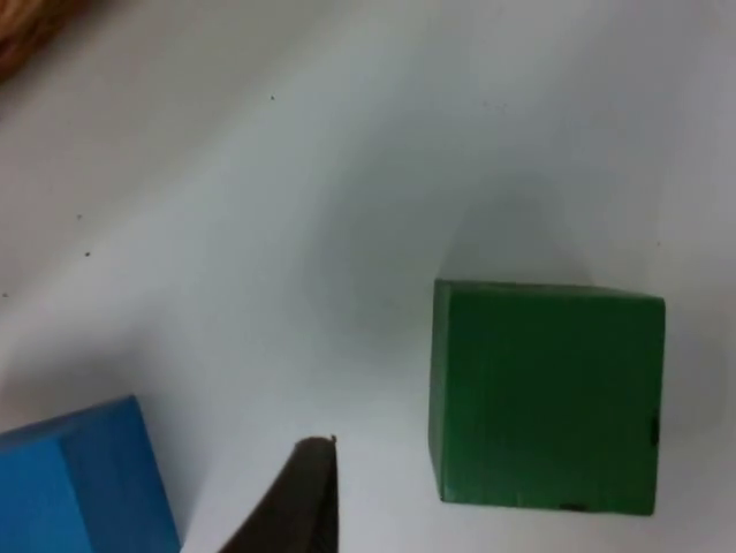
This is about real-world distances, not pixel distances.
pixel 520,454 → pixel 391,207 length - 8.3 centimetres
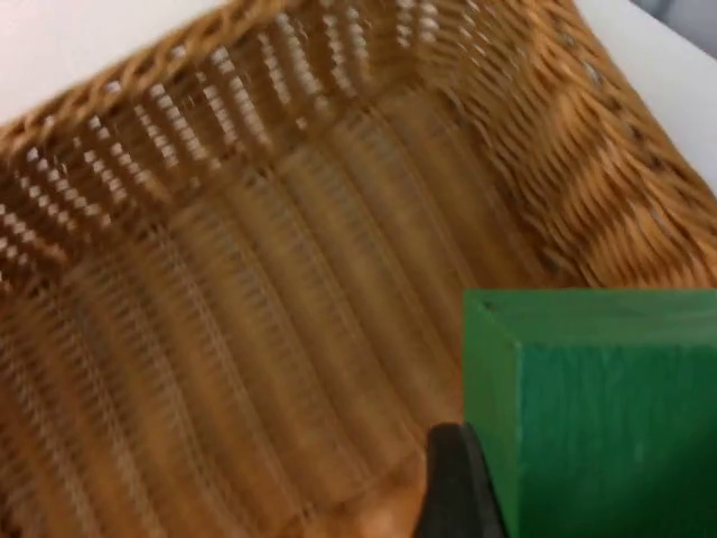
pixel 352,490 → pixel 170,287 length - 10.5 centimetres
